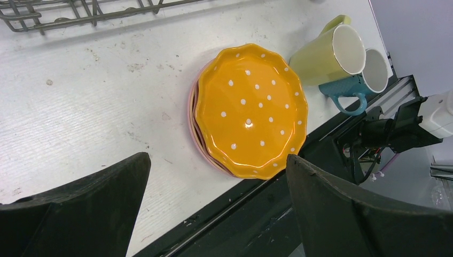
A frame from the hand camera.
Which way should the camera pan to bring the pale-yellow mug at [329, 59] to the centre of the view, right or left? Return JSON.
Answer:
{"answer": "right"}
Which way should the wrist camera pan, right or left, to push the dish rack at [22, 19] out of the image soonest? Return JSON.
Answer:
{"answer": "right"}
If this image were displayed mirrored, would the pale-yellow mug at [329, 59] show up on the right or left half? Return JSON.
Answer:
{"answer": "left"}
